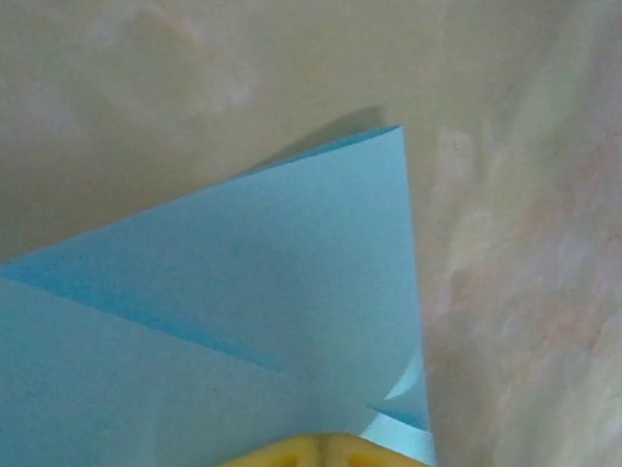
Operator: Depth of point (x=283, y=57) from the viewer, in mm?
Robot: about 77 mm
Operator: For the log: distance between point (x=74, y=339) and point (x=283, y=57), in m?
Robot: about 0.045 m
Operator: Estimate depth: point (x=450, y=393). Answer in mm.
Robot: about 121 mm
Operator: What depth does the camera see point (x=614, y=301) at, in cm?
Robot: about 18.1 cm
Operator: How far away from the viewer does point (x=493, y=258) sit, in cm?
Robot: about 12.3 cm
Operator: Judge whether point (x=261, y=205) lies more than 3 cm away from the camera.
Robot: yes
